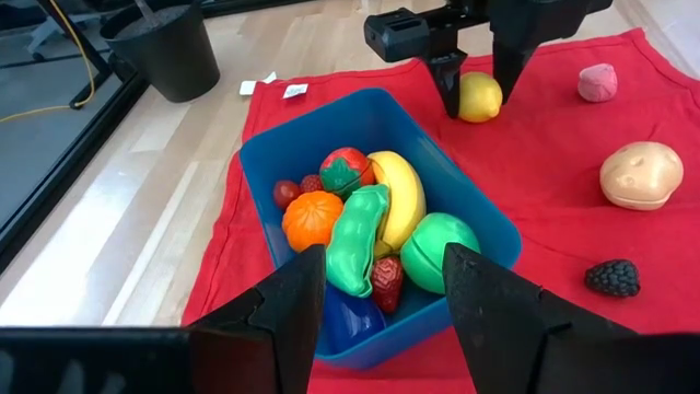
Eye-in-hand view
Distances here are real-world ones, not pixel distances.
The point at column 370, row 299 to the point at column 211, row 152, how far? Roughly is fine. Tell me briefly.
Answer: About 26 cm apart.
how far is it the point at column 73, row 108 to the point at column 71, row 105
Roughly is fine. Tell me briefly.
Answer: Roughly 4 cm.
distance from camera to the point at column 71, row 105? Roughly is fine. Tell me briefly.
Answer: Roughly 241 cm from the viewpoint.
